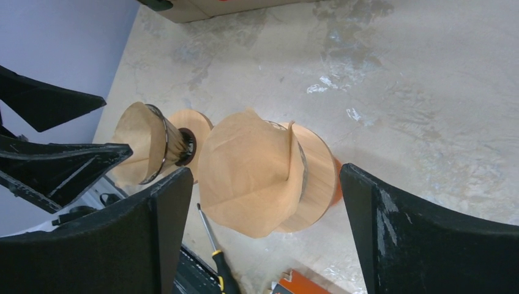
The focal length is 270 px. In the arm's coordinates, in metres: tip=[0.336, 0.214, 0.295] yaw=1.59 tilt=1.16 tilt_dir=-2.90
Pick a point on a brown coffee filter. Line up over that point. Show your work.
Brown coffee filter: at (251, 166)
Going straight down, the gripper lands at: (294, 205)
Error right in the picture ≈ -0.037 m
Error up in the picture ≈ 0.033 m
Picture right, in the arm's axes = (cos(yaw), sin(yaw)) = (cos(1.59), sin(1.59)) = (-0.019, 1.000)
Picture up, in the arm's axes = (-sin(yaw), cos(yaw)) = (-1.000, -0.019)
Move = error right * picture right + error up * picture up = -0.037 * (-0.019, 1.000) + 0.033 * (-1.000, -0.019) = (-0.032, -0.038) m
Goal = tip + move = (0.336, 0.214) + (-0.032, -0.038) = (0.304, 0.176) m
Distance to move = sqrt((-0.032)^2 + (-0.038)^2) = 0.050 m
Lined up before moving (within 0.02 m)? 0.050 >= 0.02, so no
